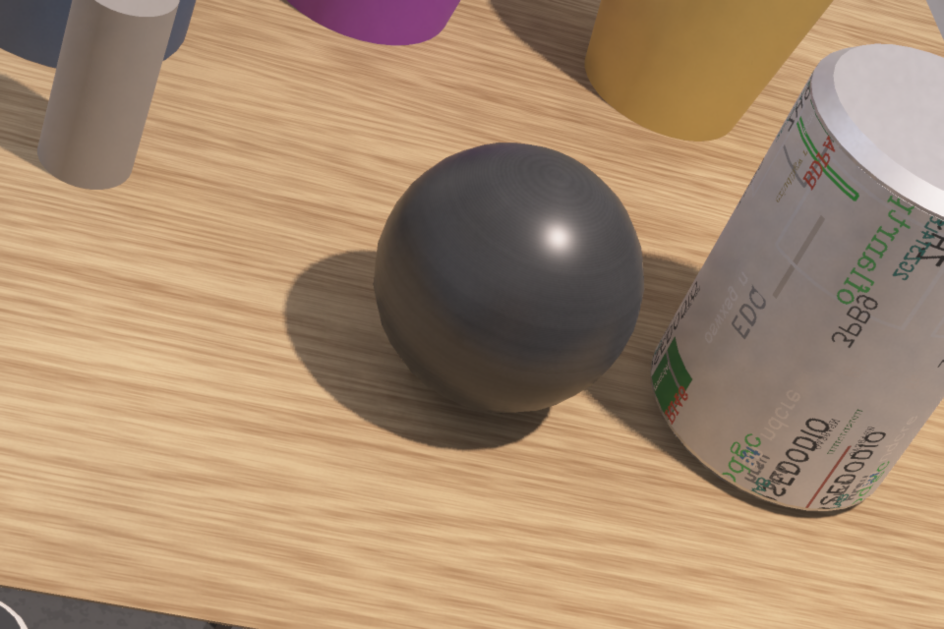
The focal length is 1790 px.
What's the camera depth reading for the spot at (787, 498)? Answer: 0.484 metres, roughly.
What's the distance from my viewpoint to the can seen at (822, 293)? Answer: It's roughly 0.445 metres from the lens.
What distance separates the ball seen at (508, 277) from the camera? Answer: The camera is 0.431 metres from the ball seen at (508, 277).
